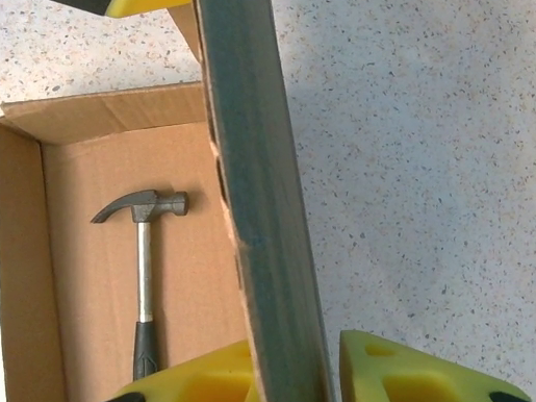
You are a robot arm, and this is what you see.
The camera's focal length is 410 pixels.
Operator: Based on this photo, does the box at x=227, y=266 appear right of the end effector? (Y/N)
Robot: N
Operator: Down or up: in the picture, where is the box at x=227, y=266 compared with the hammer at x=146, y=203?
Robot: down
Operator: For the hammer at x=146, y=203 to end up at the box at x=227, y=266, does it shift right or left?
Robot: right
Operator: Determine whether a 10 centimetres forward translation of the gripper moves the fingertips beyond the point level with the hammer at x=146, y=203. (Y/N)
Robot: N
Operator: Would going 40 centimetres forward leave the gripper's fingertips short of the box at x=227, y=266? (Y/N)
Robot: N
